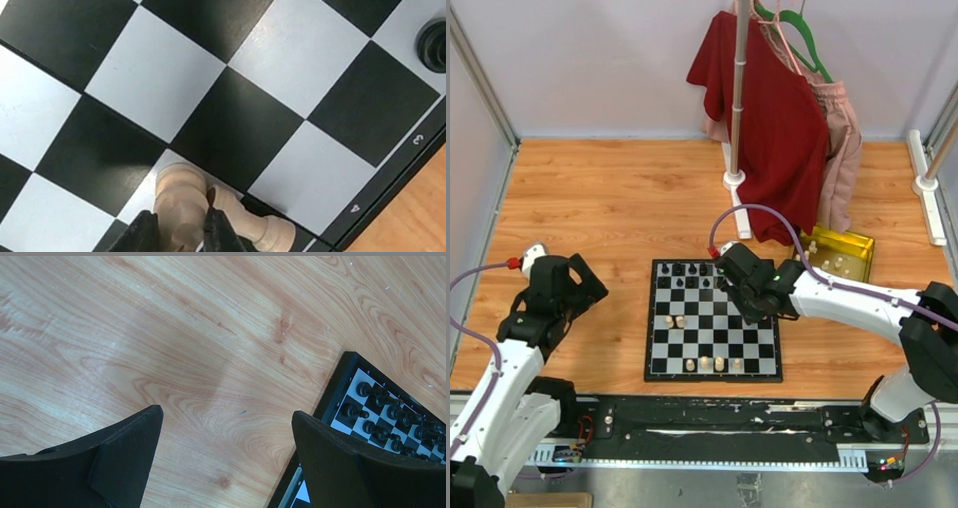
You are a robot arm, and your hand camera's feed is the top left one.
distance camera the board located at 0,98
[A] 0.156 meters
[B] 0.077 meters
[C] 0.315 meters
[A] 0.156 meters
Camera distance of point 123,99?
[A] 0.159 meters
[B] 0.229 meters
[A] 0.159 meters
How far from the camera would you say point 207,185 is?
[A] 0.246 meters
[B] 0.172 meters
[B] 0.172 meters
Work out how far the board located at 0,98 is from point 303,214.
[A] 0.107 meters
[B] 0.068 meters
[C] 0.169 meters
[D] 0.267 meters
[A] 0.107 meters
